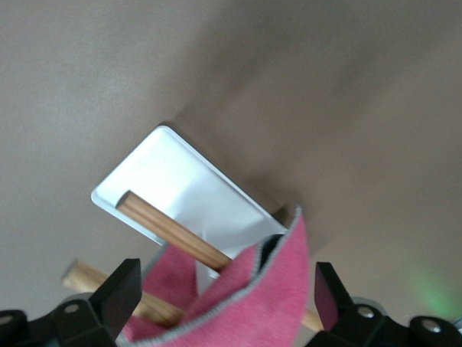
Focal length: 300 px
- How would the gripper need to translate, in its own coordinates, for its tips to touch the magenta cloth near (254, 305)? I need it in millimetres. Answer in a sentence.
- From the current fingertip position, the magenta cloth is reached by moving 15 mm to the right, 43 mm down and 47 mm forward.
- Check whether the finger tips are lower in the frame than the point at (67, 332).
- No.
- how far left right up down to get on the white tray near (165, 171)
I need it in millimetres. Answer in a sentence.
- For the TCP to aim directly at the white tray, the required in-plane correction is 70 mm to the left and 46 mm up.
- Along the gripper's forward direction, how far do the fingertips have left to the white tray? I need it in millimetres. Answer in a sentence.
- Only counting the approach direction, the white tray is forward of the fingertip plane by 130 mm.
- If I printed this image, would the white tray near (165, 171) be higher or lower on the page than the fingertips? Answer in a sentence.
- The white tray near (165, 171) is higher in the image.
